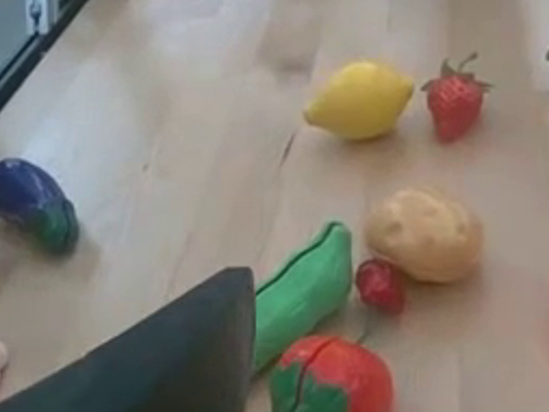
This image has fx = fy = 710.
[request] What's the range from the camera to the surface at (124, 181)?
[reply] 0.439 m
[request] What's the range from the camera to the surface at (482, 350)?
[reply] 0.286 m
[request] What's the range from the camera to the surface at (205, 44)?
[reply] 0.550 m
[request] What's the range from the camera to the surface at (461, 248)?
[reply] 0.293 m
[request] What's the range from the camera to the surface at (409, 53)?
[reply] 0.471 m
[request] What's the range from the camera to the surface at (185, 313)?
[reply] 0.091 m
